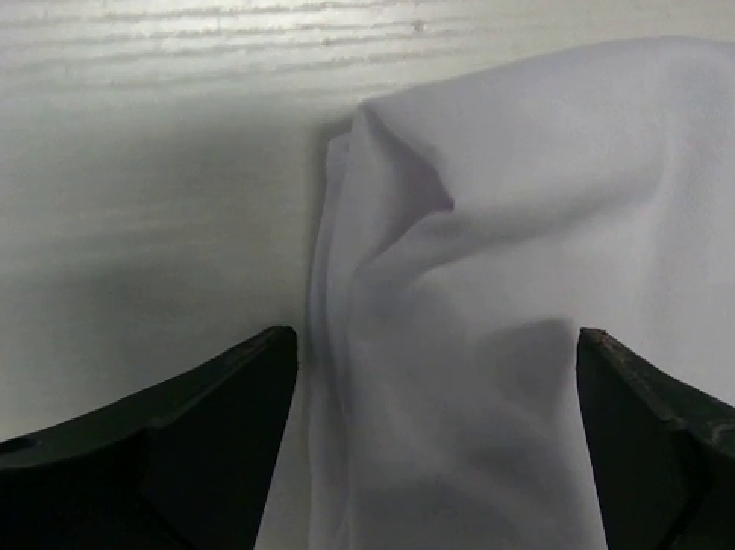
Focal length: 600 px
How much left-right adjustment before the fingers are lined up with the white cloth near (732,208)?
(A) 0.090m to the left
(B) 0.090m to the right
(B) 0.090m to the right
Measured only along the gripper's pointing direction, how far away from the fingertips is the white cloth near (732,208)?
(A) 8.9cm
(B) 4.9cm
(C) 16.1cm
(B) 4.9cm
